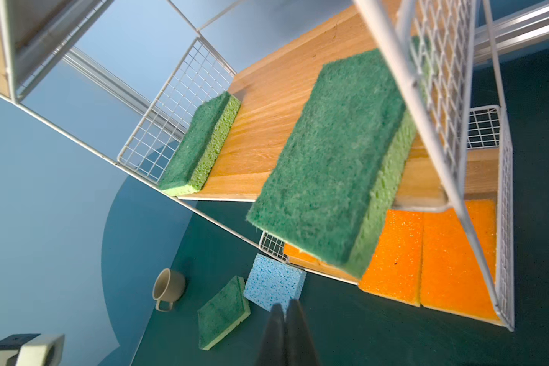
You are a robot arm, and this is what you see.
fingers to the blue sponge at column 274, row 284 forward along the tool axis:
25.7 centimeters
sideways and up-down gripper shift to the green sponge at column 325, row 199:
right: 2.1 centimeters, then up: 2.4 centimeters
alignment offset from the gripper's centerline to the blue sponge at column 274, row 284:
left: 0.9 centimeters, then down: 27.1 centimeters
